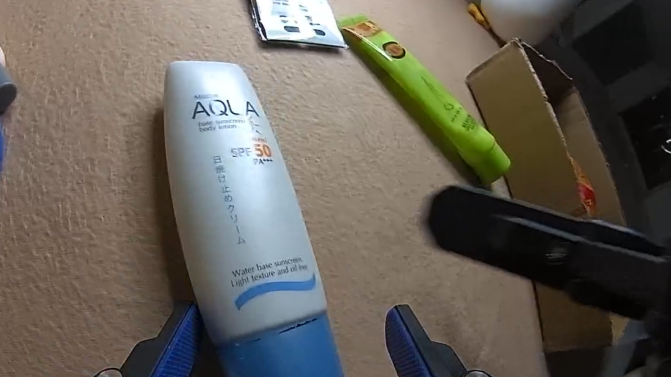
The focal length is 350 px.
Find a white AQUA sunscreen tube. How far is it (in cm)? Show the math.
Location: (250, 261)
Edge pixels: (183, 252), (302, 216)
Apparent size = √((302 − 183)² + (252 − 216)²) = 124 px
Actual size ≈ 4.3 cm
Depth = focal length × actual size ÷ apparent size = 350 × 4.3 ÷ 124 = 12.1 cm
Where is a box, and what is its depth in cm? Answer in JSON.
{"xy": [530, 106], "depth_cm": 22.1}
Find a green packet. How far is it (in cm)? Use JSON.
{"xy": [422, 95], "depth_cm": 21.5}
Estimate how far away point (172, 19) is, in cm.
16.2
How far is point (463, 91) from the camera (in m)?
0.271
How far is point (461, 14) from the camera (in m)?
0.349
